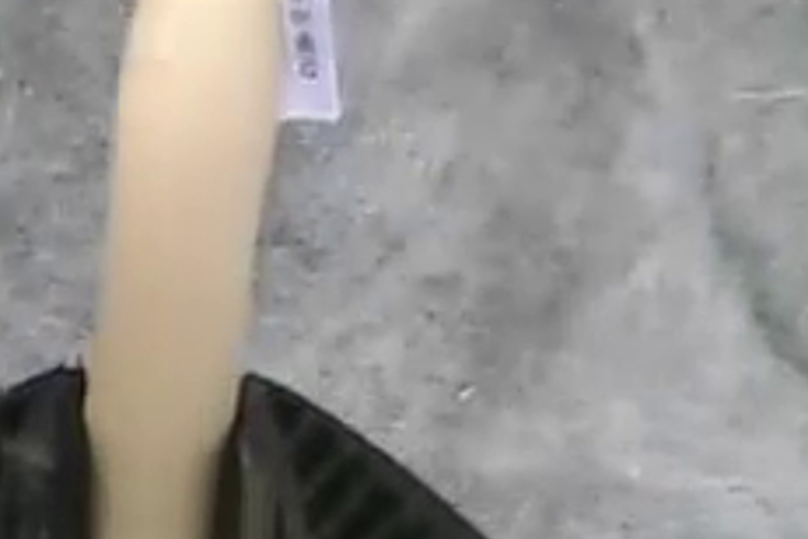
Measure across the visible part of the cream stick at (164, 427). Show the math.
Real span ≈ 1.1 cm
Endpoints: (89, 419), (224, 434)
Span in the image = sqrt((224 - 89)^2 + (434 - 419)^2) = 136 px
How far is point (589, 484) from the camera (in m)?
0.219
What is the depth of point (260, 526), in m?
0.119
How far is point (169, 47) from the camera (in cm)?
11.4
